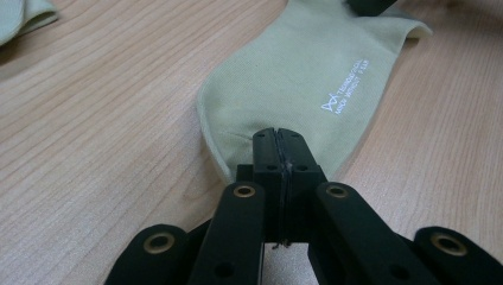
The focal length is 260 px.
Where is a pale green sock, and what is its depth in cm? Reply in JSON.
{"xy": [300, 82], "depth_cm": 12.7}
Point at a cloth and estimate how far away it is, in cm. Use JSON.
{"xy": [25, 14], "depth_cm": 12.8}
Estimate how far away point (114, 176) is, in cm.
10.2
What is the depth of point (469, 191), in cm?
12.3
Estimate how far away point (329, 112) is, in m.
0.117
